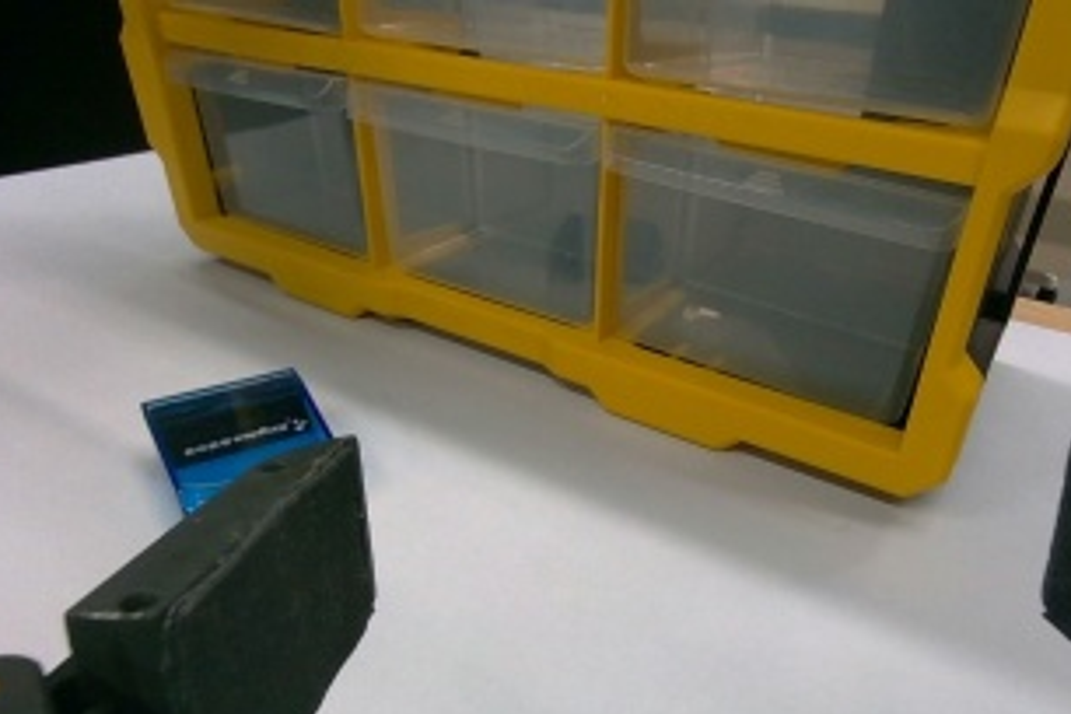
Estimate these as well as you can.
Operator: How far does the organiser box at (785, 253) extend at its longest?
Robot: That's around 0.111 meters.
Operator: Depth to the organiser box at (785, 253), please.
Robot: 0.251 meters, roughly.
